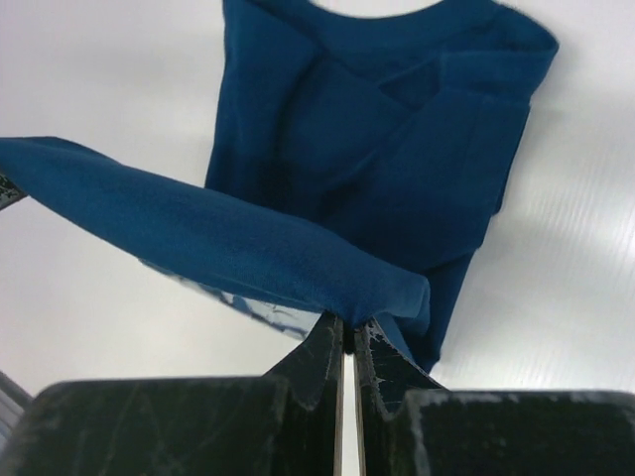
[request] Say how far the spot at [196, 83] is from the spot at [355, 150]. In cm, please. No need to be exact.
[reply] ~16 cm
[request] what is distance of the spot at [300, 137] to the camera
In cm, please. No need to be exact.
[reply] The spot at [300, 137] sits about 32 cm away.
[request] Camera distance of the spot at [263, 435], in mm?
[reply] Roughly 32 mm from the viewpoint.
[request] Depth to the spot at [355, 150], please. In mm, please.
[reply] The spot at [355, 150] sits about 299 mm away.
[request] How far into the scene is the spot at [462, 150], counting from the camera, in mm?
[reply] The camera is 258 mm from the spot at [462, 150].
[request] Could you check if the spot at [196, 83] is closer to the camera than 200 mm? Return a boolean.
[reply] False
